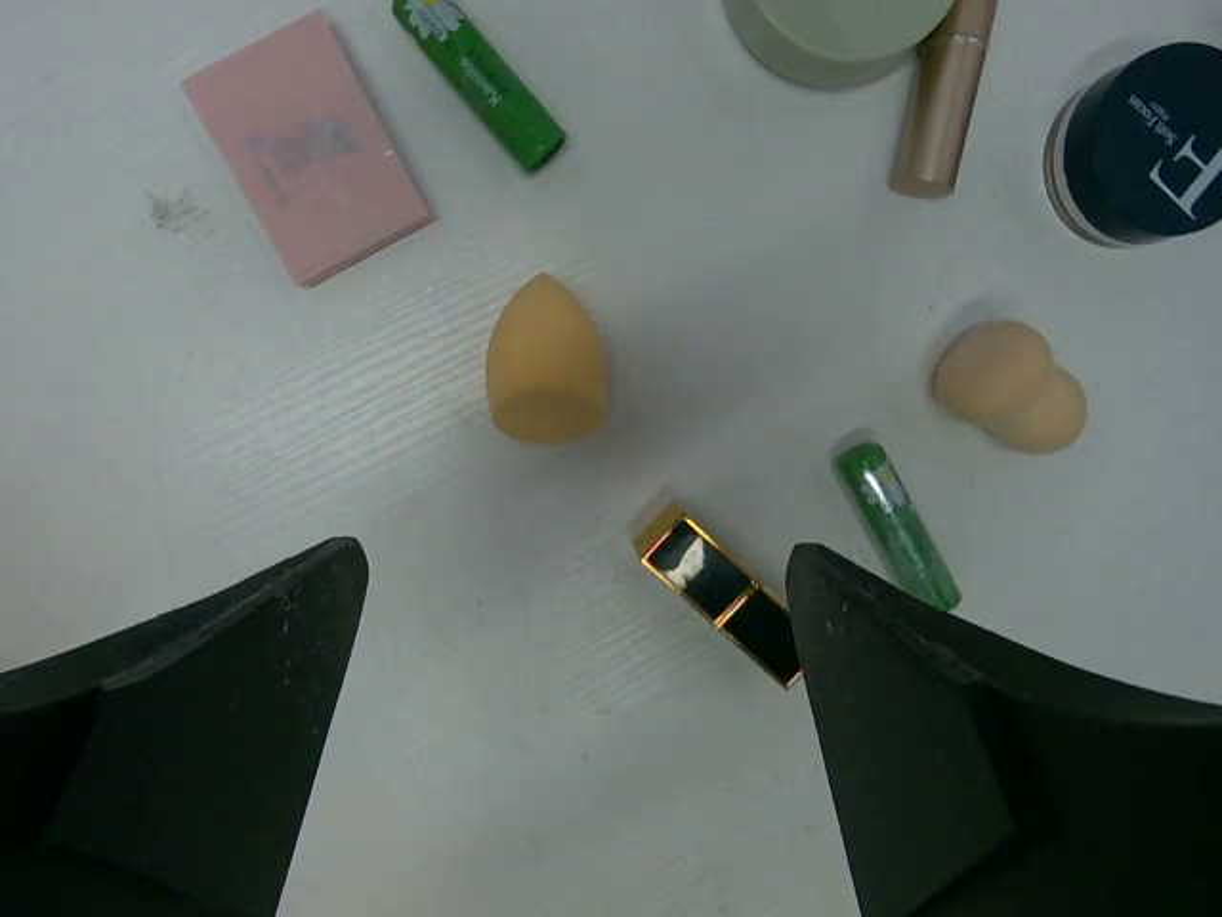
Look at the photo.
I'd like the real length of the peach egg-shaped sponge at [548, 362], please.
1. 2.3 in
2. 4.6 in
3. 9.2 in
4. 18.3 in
1.
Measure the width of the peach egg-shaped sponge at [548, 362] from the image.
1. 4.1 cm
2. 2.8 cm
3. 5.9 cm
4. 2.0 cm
1.
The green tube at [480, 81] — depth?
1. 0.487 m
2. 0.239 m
2.
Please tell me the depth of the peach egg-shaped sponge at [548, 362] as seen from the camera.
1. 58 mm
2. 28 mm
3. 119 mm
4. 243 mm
4.
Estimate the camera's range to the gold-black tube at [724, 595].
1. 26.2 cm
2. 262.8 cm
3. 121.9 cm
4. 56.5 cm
1.
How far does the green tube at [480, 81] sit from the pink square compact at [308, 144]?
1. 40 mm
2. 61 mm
2.
